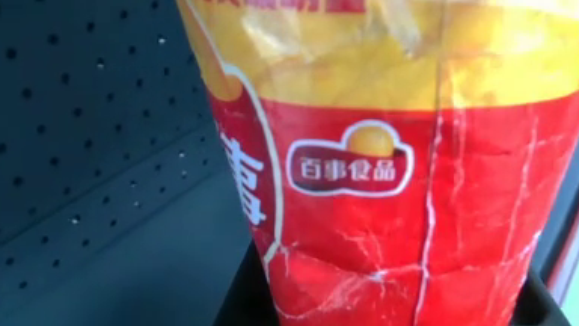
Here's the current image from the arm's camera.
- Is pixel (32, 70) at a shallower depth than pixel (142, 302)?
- yes
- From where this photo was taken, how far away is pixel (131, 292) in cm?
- about 34.9 cm
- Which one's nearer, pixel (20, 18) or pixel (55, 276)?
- pixel (20, 18)
